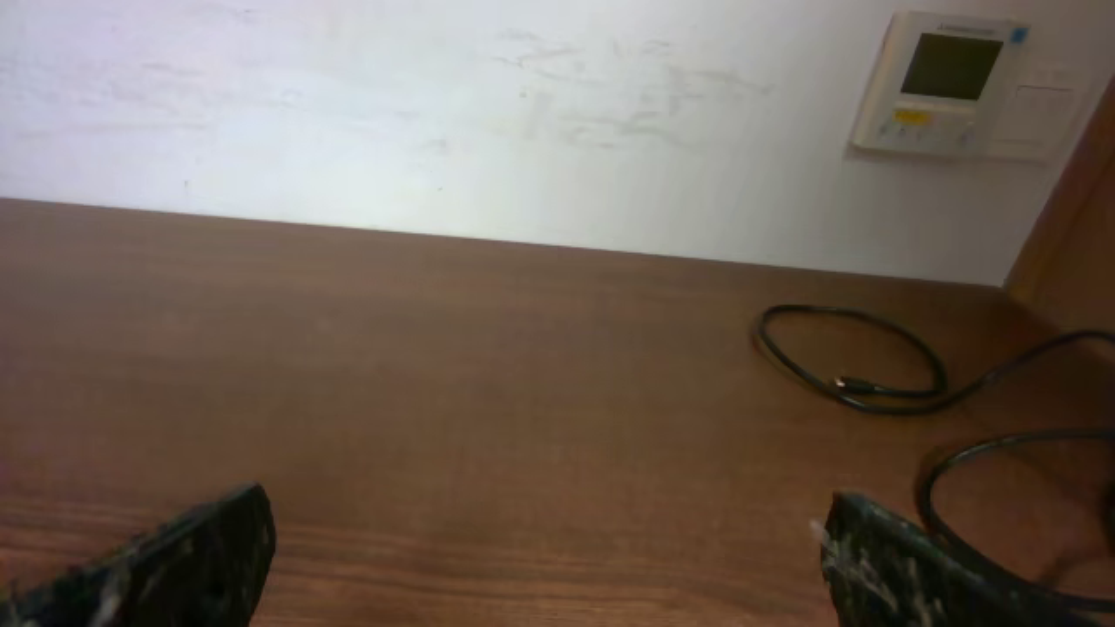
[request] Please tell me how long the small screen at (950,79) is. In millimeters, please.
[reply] 79
